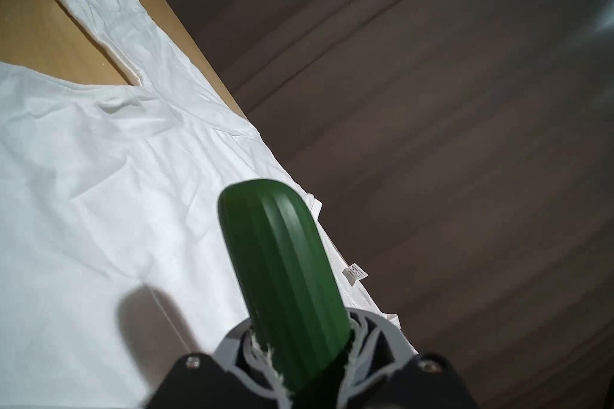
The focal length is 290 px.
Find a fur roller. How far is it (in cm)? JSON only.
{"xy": [285, 282], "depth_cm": 8.7}
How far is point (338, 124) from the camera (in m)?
0.96
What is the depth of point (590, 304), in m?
0.90
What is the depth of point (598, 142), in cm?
83.4
